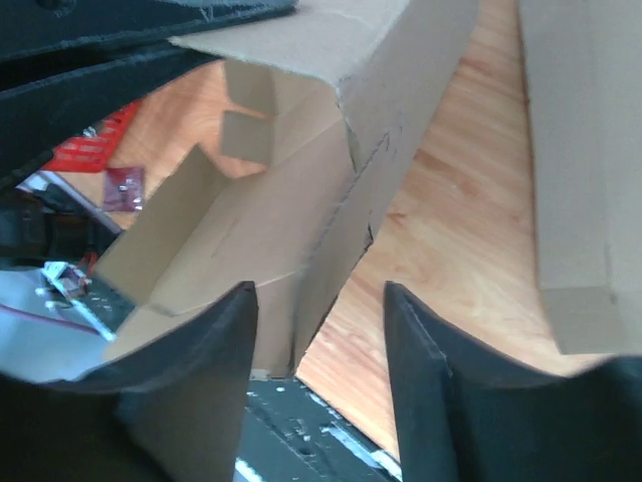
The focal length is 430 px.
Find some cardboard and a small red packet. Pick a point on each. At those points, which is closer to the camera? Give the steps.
Cardboard: at (638, 67), depth ~ 36.3 cm
Small red packet: at (124, 178), depth ~ 56.7 cm
Compare the depths: 36.3 < 56.7
Closer: cardboard
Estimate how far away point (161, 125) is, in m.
0.55
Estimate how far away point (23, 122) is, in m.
0.11
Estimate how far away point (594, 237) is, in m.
0.37
